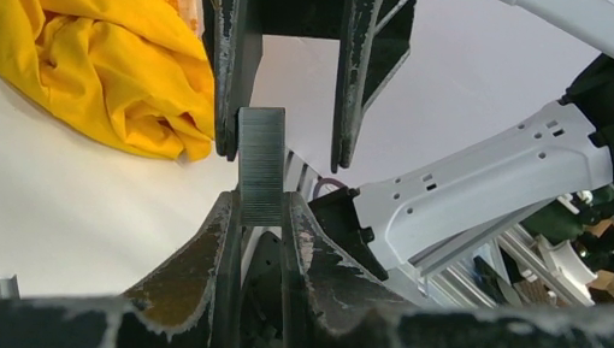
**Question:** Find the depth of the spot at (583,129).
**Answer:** Measured from the camera, the spot at (583,129) is 401 millimetres away.

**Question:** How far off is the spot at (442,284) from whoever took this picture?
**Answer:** In this image, the depth of the spot at (442,284) is roughly 876 millimetres.

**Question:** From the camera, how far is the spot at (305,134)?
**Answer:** In this image, the depth of the spot at (305,134) is roughly 791 millimetres.

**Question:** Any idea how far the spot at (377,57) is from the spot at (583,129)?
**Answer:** distance from the spot at (377,57) to the spot at (583,129) is roughly 281 millimetres

